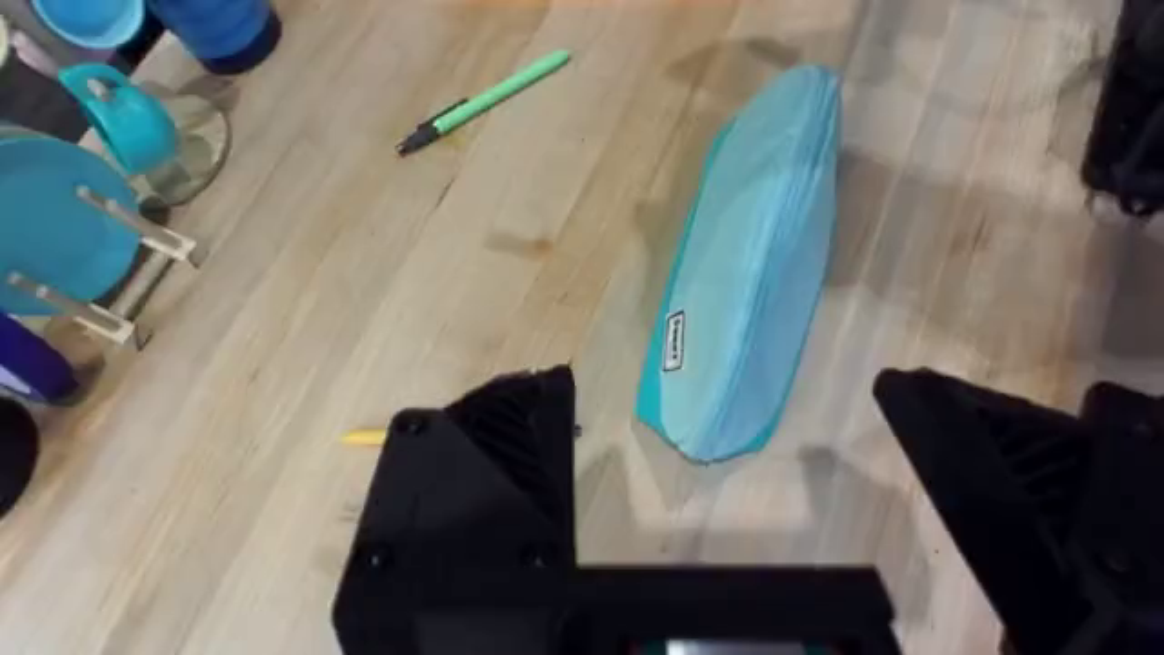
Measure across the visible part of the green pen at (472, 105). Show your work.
Real size ≈ 14.4 cm
Endpoints: (396, 149), (567, 51)
Size in pixels = √((567 − 396)² + (149 − 51)²) = 197 px
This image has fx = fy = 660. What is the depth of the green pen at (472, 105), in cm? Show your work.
Distance from the camera = focal length × real size ÷ size in pixels = 660 × 14.4 ÷ 197 = 48.2 cm
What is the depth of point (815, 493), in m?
0.361
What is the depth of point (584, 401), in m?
0.398
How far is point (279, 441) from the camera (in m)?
0.417
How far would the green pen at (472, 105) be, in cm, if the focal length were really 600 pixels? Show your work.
Distance from the camera = focal length × real size ÷ size in pixels = 600 × 14.4 ÷ 197 = 43.9 cm
